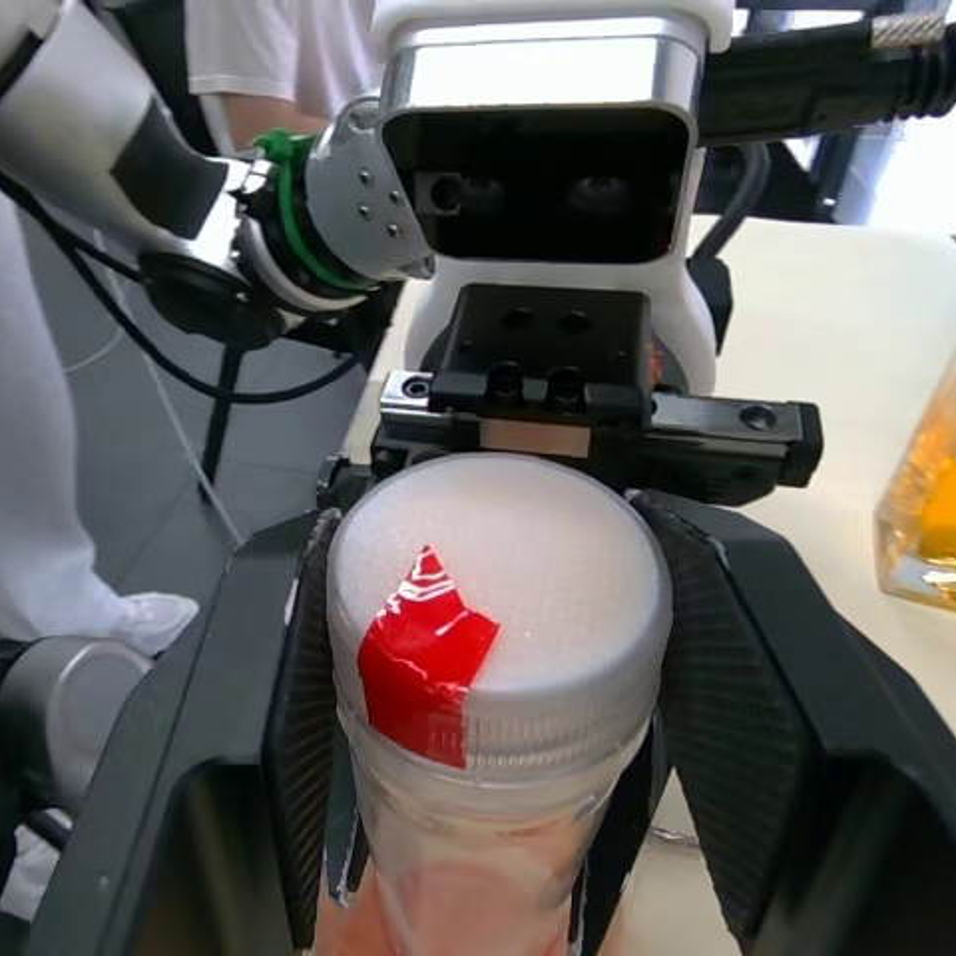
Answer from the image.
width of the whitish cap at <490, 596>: 3.4 centimeters.
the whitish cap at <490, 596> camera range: 8.2 centimeters.
